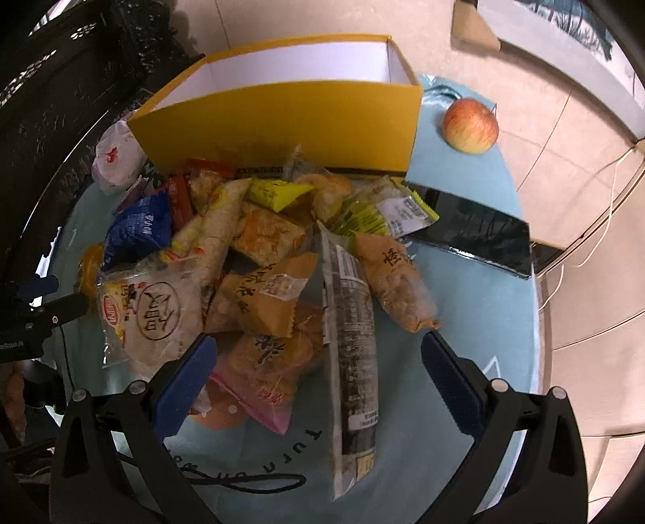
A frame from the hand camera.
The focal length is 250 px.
(1) Checking: how far is pixel (493, 136) from pixel (470, 94)? Answer in cm.
Solution: 20 cm.
(2) So which is further, pixel (340, 365) or the red apple @ (471, 126)?
Solution: The red apple @ (471, 126).
(3) Let me know the depth of the open yellow cardboard box @ (282, 121). Answer in cm.
Solution: 20 cm.
(4) Between the black phone @ (476, 234) and pixel (304, 469), what's closest to the camera?
Solution: Pixel (304, 469).
